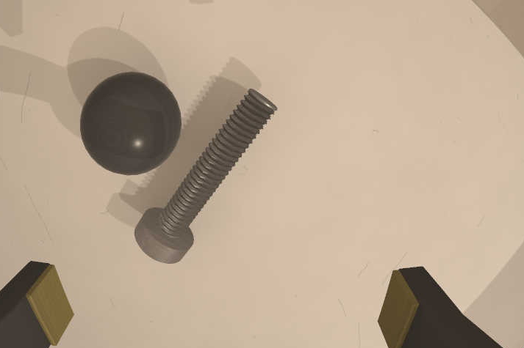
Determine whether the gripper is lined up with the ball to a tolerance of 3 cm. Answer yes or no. no
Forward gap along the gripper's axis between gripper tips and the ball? 7.4 cm
